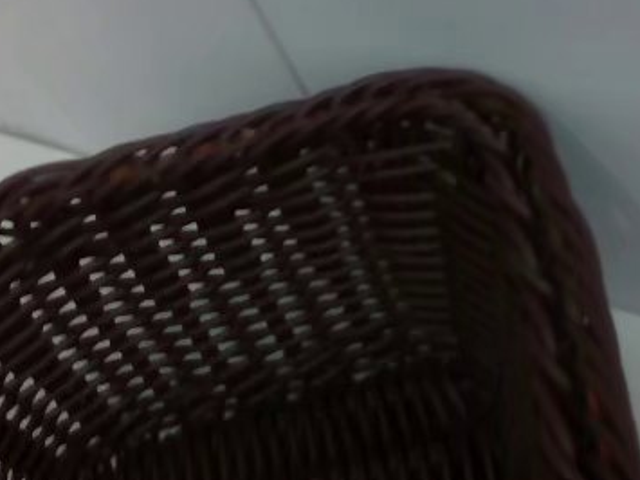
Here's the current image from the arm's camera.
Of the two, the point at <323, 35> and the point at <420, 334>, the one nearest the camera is the point at <323, 35>.
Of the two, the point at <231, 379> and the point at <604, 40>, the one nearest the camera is the point at <604, 40>.
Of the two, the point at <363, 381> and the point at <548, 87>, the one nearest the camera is the point at <548, 87>.
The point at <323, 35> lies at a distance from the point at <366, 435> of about 14 cm.
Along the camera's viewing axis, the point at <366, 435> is 37 cm out.
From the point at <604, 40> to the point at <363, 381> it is 17 cm.
